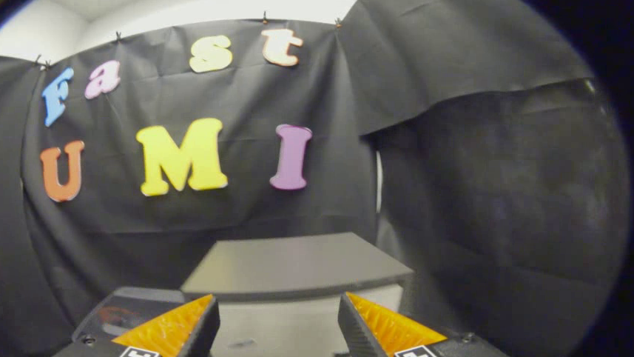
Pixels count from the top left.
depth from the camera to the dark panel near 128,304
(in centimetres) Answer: 45.7cm
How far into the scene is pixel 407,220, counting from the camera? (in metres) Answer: 0.798m
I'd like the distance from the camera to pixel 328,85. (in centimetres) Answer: 99.3cm
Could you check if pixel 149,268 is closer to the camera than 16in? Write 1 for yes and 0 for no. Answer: 0
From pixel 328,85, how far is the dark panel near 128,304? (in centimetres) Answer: 124.1cm
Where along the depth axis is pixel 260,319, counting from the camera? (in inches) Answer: 11.6in
